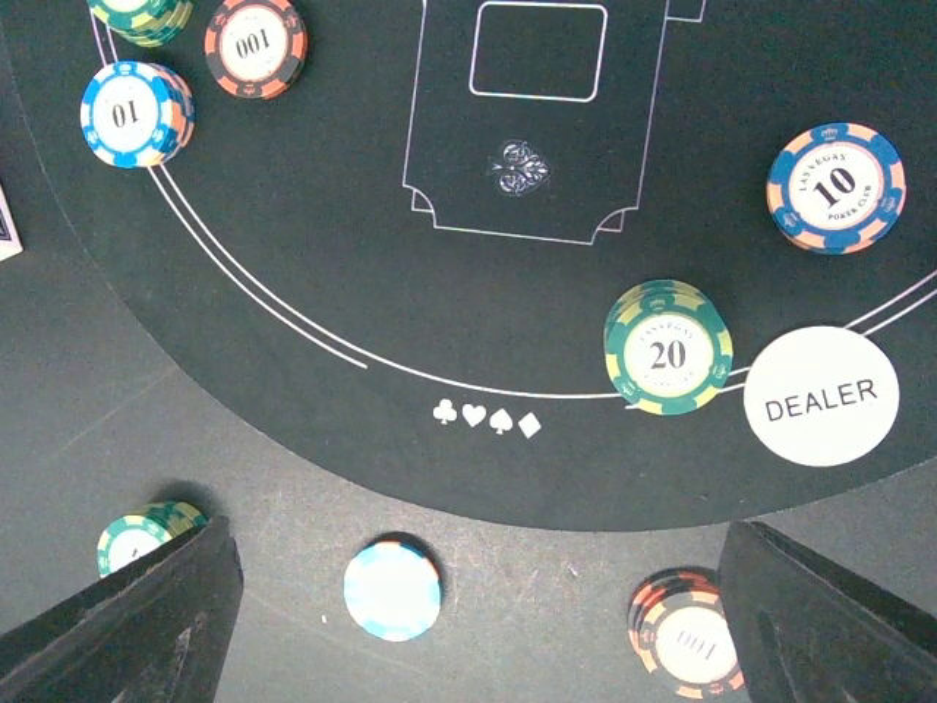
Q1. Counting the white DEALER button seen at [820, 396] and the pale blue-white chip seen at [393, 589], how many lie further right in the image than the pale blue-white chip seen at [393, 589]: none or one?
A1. one

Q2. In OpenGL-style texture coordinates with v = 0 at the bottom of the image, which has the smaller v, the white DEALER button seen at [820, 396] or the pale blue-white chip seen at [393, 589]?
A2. the pale blue-white chip

